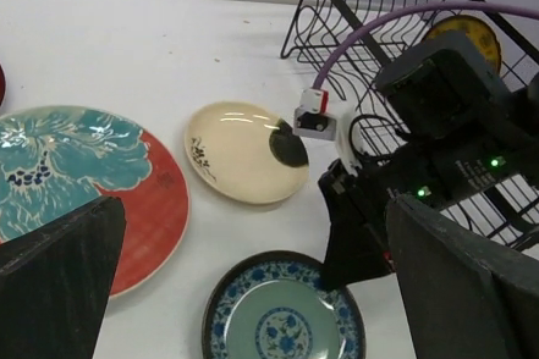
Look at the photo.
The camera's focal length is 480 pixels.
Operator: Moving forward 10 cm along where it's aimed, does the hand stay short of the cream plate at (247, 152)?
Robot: Yes
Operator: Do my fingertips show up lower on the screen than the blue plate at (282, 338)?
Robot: No
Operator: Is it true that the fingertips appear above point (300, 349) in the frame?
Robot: Yes
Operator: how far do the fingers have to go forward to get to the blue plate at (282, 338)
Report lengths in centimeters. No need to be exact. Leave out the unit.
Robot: 6
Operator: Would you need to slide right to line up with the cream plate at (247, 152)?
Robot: No
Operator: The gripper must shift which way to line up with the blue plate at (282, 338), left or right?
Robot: right
